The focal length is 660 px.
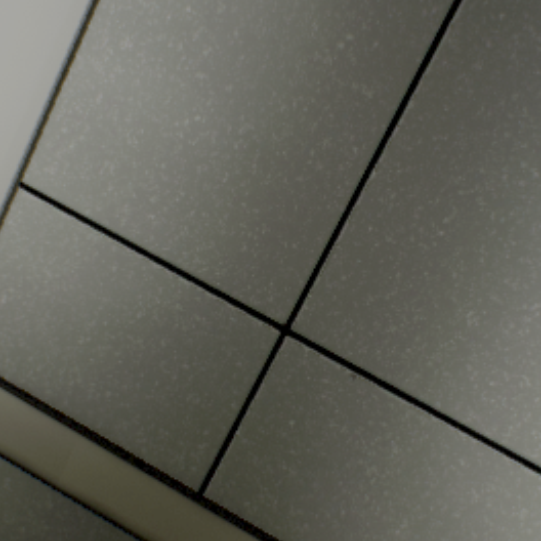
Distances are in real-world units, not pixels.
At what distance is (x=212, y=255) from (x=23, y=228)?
1.64ft

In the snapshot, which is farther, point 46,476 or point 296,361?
point 46,476

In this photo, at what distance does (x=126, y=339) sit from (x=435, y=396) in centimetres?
77

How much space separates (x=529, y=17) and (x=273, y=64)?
1.89 feet

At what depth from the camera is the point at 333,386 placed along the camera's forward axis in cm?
156

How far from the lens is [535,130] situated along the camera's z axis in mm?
1422

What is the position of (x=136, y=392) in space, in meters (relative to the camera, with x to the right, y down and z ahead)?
(-0.33, 0.31, 1.67)

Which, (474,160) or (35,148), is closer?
(474,160)

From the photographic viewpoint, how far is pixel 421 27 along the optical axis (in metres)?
1.46

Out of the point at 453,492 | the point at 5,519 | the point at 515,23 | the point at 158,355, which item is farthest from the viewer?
the point at 5,519

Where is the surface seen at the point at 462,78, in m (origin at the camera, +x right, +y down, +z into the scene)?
(0.43, -0.43, 1.45)

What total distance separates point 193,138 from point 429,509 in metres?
1.05

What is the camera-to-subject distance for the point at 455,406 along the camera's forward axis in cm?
150

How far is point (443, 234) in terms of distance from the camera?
1.48 meters

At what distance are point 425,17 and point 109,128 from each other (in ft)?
2.59

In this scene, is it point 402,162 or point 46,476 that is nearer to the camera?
point 402,162

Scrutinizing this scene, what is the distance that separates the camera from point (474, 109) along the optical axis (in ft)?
4.75

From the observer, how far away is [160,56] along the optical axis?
1.59m

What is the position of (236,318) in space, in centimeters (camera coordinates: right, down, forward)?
(-8, 12, 160)

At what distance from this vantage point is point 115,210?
5.41 feet

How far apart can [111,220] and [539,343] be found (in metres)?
1.06

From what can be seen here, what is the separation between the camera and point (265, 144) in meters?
1.56

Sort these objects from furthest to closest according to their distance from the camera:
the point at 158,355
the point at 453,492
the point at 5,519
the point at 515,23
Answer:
the point at 5,519 → the point at 158,355 → the point at 453,492 → the point at 515,23
